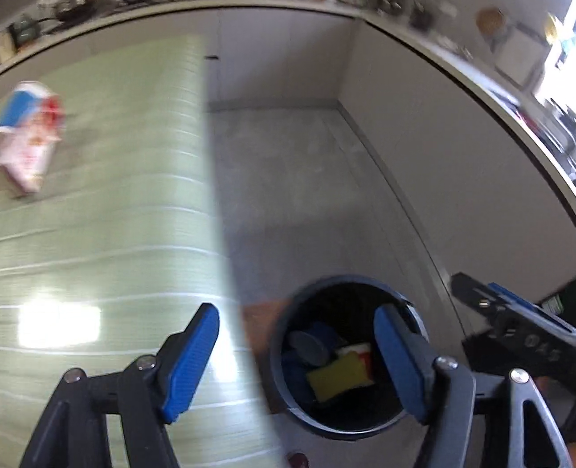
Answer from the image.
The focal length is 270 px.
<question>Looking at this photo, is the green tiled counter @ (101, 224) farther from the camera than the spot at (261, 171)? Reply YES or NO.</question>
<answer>NO.</answer>
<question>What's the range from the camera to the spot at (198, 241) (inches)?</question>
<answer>About 7.4 inches.</answer>
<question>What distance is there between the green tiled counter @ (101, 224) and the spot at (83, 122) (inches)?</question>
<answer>About 7.1 inches.</answer>
